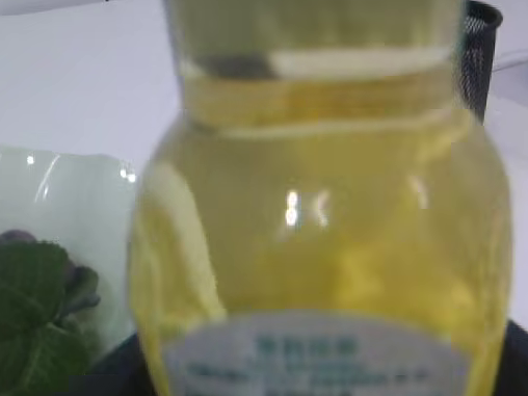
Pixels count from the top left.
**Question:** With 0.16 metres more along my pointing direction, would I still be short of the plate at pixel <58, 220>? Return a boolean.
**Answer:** False

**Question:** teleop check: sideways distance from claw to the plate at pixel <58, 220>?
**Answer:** Approximately 0.124 metres left.

